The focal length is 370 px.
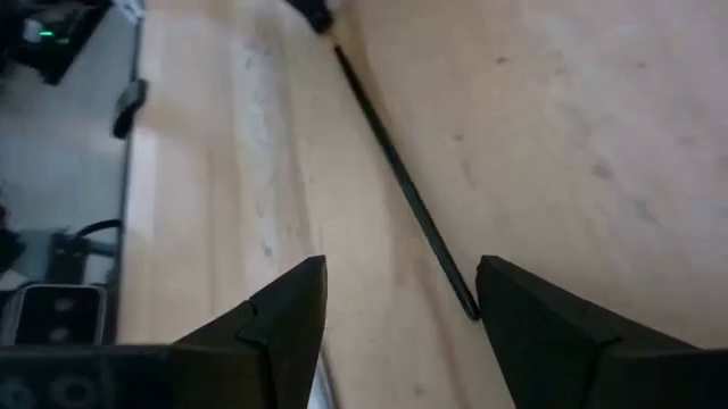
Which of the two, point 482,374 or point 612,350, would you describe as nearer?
point 612,350

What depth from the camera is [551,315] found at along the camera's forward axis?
2.77 inches

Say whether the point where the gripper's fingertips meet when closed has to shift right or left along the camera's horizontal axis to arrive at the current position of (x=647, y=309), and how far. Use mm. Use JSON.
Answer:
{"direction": "right", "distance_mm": 46}

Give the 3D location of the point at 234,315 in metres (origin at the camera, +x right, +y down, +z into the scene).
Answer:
(-0.025, 0.021, 0.069)

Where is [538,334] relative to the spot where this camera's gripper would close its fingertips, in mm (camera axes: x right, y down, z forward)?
(24, 8, -35)

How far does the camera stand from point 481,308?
0.318 ft

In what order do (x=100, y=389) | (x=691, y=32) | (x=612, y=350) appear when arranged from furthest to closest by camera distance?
(x=691, y=32), (x=612, y=350), (x=100, y=389)

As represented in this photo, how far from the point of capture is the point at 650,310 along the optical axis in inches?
2.88

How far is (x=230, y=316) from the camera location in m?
0.069

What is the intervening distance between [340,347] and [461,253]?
0.048 meters

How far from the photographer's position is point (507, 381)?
0.087 meters

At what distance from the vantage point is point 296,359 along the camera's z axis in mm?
75

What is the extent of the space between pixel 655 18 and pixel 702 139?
0.100ft

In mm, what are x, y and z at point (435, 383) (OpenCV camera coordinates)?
(18, 45, 94)

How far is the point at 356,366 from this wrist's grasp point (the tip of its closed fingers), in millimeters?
32

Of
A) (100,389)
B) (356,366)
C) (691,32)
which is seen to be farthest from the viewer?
(356,366)

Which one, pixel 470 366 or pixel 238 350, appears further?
pixel 470 366

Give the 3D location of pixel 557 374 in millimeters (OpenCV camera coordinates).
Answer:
(36, 32, 68)

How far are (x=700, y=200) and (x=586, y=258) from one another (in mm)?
23

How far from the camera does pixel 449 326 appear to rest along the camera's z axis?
9.6cm

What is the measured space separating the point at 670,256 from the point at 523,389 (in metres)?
0.041

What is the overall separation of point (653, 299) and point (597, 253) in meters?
0.013

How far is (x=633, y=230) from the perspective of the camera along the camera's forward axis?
7.8cm

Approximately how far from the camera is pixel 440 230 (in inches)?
4.05

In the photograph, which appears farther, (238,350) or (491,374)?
(491,374)

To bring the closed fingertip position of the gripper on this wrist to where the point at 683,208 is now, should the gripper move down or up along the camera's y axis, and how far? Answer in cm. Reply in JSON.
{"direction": "up", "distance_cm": 1.8}
